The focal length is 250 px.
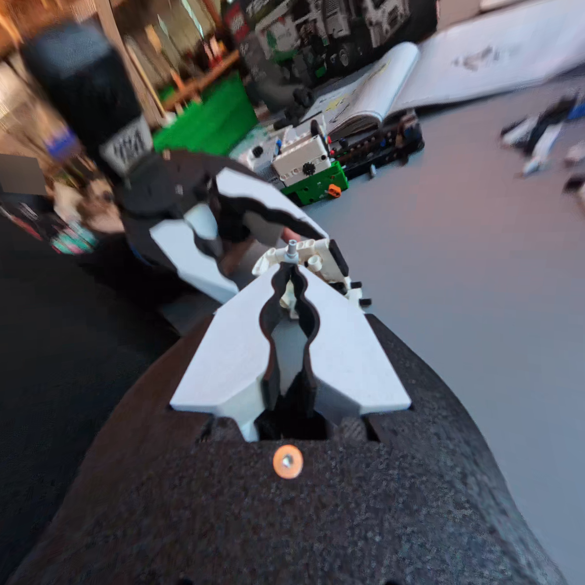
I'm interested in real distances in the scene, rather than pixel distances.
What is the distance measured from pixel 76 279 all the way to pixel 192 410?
0.907 ft

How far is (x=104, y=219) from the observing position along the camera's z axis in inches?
27.73

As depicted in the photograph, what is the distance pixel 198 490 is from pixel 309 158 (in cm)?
27.1

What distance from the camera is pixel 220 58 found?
432.1 cm

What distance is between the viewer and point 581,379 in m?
0.110

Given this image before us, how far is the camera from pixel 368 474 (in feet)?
0.157

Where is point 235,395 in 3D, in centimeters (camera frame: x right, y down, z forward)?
(-1.5, 2.8, 6.6)

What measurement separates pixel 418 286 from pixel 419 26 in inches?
19.84

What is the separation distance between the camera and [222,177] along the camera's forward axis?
0.651 feet

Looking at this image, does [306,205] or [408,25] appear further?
[408,25]

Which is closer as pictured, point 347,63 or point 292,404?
point 292,404

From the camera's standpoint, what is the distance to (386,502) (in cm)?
4.4

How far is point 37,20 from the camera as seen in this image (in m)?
3.222

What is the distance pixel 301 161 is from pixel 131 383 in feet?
0.856

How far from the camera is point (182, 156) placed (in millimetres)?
200

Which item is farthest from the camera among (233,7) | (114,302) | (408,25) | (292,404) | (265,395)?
(233,7)

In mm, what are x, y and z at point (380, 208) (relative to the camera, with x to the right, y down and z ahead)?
(84, -80, 234)
